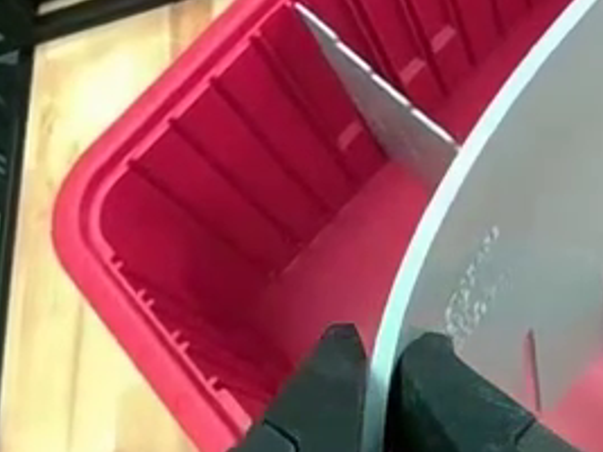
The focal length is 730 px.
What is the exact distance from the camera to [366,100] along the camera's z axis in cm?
45.8

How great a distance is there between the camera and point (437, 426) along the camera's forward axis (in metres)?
0.073

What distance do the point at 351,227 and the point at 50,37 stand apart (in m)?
0.416

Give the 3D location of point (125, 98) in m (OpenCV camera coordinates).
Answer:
(-0.166, -0.121, 0.702)

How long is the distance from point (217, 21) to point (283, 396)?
1.176 feet

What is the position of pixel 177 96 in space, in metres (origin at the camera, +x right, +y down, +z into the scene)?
(-0.068, -0.072, 0.408)

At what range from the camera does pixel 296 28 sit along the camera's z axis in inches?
16.79

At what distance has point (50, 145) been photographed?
2.317 ft

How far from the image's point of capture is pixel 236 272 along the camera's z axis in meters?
0.517

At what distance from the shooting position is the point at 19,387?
0.602m

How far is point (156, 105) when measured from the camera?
40.6cm

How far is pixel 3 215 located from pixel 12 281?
7.2 centimetres

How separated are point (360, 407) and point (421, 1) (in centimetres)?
43.2

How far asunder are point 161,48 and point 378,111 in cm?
32.7

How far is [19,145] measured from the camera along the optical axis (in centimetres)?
71.8

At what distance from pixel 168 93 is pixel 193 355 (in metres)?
0.146

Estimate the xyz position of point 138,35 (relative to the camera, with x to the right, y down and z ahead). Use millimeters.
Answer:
(-160, -188, 729)

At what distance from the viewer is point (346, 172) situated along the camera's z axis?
536 millimetres
